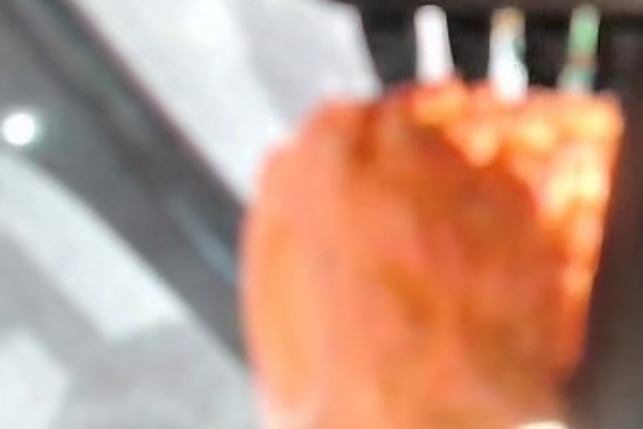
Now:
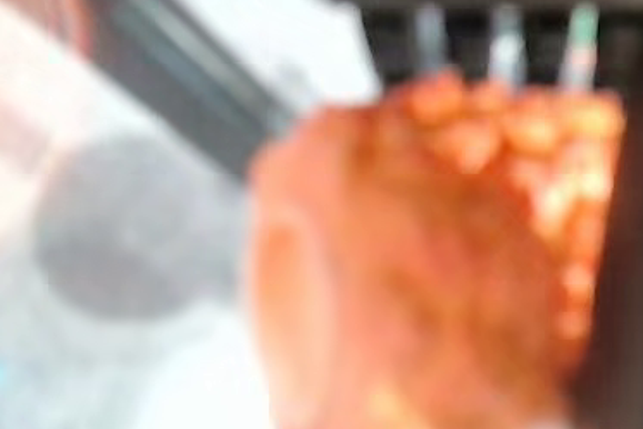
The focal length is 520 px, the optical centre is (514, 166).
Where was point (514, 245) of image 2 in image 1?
moved
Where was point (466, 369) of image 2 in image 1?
moved
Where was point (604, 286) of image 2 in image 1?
on the gripper
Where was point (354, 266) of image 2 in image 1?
moved
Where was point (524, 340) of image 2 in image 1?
moved
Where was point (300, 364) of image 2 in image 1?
moved
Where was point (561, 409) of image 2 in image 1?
moved
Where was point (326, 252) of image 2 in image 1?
moved
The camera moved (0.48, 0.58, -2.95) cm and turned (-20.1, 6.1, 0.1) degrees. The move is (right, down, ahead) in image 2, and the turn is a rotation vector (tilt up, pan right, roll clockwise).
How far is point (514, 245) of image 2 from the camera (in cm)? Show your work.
Same point in image 1: it moved, so can't triangulate
Depth by eye ≈ 8.7 cm
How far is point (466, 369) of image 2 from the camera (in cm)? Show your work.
Same point in image 1: it moved, so can't triangulate
Depth by eye ≈ 8.1 cm
